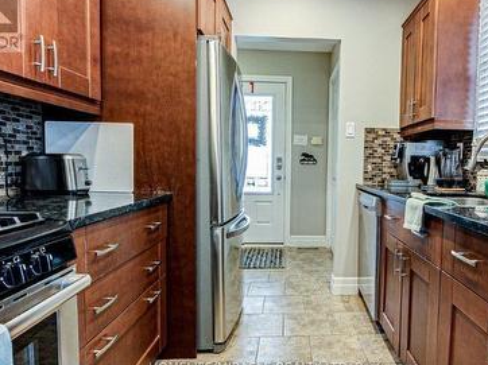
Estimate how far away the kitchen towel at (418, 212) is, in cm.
157.1
